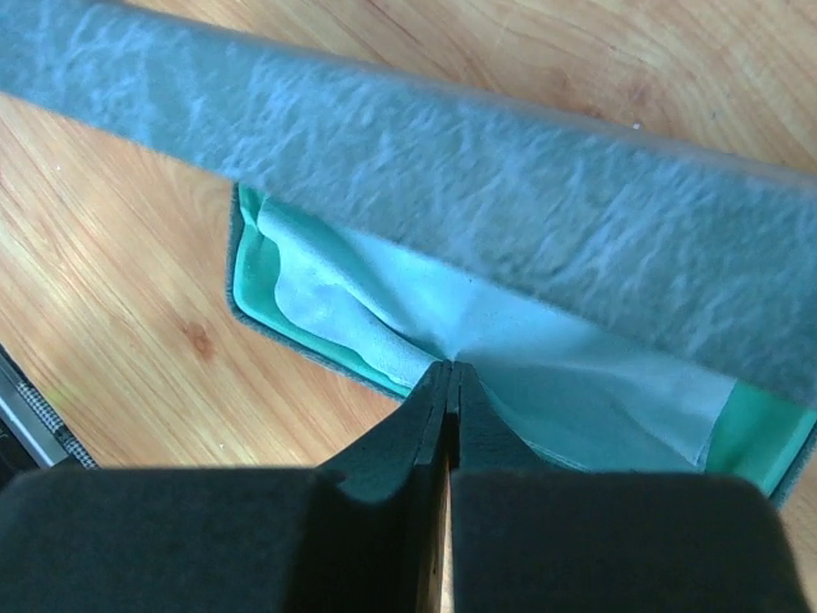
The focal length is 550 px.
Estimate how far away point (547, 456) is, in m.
0.149
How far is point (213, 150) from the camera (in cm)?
6.8
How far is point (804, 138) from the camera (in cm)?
11.2
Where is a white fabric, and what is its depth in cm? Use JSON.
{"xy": [613, 408], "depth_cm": 13.9}
